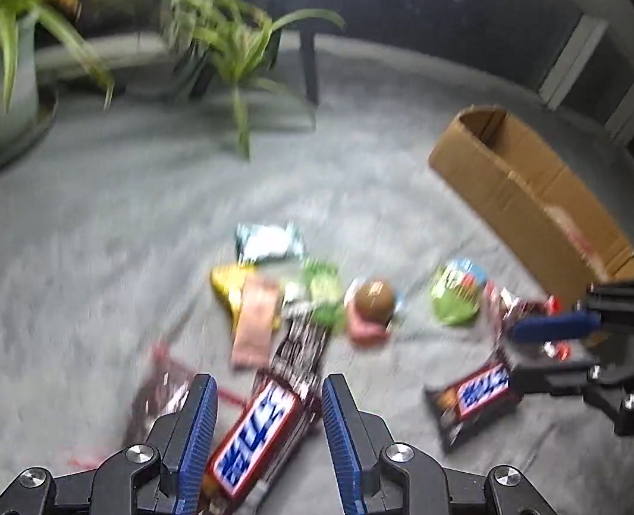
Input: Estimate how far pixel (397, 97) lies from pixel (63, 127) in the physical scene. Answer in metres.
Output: About 0.382 metres apart.
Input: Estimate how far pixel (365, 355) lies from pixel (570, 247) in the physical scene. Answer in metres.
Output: About 0.205 metres apart.
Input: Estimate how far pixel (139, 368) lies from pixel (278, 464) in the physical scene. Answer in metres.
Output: About 0.084 metres apart.
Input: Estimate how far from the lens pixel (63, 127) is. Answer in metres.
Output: I'd estimate 0.251 metres.
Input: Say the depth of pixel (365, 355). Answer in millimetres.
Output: Depth: 205 millimetres.
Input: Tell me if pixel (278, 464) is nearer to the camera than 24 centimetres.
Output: Yes
